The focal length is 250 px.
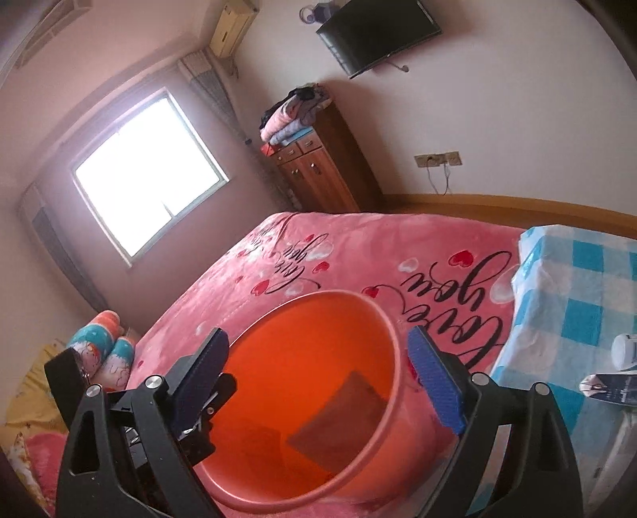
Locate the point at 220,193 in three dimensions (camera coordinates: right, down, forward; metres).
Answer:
(-1.046, -0.733, 2.341)

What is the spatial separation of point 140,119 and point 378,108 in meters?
2.40

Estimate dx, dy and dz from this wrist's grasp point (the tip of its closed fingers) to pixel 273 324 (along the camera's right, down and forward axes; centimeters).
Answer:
(-5.5, 3.3, 14.3)

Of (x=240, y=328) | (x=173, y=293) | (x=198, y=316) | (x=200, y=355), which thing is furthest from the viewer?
(x=173, y=293)

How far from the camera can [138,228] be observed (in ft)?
6.60

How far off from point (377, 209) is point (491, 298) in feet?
5.74

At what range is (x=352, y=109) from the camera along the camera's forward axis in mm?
1543

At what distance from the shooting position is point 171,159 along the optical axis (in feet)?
6.79

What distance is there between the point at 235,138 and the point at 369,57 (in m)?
1.72

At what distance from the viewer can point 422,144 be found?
4.474 feet

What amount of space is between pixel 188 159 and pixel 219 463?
272.6 cm

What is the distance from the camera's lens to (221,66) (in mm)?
1894

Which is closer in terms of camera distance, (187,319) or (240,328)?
(240,328)

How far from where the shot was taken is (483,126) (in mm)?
943

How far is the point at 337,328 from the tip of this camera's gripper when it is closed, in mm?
127

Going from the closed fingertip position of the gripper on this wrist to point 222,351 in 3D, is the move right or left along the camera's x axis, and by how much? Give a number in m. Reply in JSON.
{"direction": "left", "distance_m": 0.047}

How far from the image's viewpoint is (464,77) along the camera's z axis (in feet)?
2.65

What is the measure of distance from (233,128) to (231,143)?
161 mm

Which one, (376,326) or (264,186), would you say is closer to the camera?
(376,326)

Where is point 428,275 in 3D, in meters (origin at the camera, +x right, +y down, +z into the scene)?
(0.234, 0.027, 0.499)

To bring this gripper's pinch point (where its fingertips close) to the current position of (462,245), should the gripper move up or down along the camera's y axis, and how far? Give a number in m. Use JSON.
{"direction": "up", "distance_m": 0.079}

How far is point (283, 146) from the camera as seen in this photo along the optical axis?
2010 millimetres

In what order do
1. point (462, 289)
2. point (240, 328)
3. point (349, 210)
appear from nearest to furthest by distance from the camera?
point (462, 289) < point (240, 328) < point (349, 210)

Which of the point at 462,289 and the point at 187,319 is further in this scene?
the point at 187,319

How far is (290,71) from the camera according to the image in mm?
1600

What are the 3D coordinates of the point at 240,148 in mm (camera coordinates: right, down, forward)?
(-862, -1226, 2319)

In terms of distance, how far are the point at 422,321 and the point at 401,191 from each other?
5.335 ft
